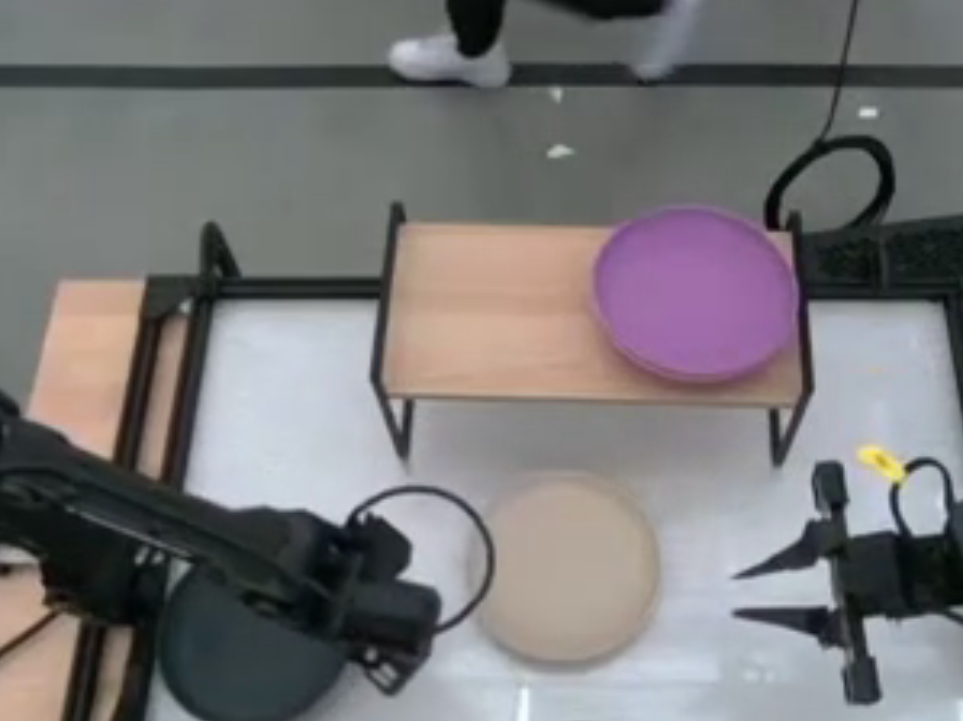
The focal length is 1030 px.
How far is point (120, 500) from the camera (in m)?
0.685
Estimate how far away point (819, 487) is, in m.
0.769
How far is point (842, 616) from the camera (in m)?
0.767
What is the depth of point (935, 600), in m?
0.747
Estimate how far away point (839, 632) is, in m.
0.759
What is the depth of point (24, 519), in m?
0.791
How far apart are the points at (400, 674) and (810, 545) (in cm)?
36.3
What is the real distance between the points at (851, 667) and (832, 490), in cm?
13.0
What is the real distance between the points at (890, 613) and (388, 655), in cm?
42.2
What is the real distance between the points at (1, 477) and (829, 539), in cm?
57.0
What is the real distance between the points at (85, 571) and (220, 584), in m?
0.233
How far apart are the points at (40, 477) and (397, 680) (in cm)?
34.4
